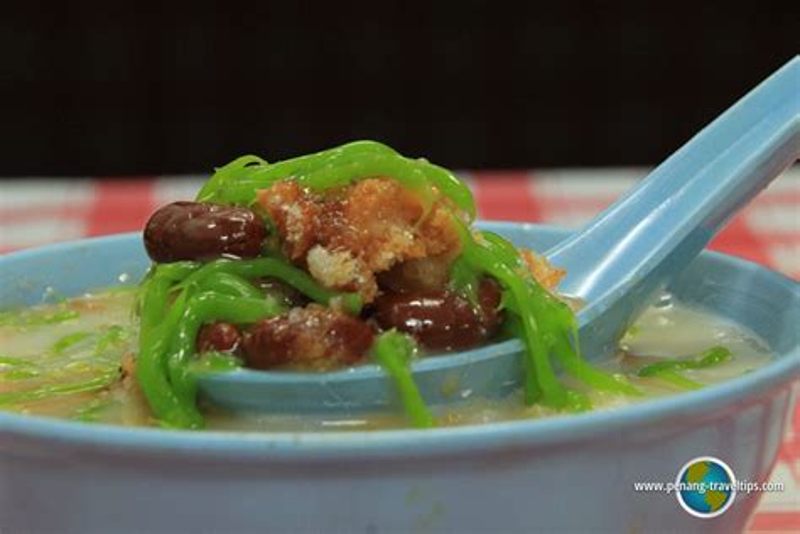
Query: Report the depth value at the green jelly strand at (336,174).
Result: Roughly 278 mm.
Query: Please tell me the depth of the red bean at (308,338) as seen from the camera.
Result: Roughly 260 mm.
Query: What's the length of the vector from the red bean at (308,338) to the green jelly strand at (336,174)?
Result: Roughly 28 mm.
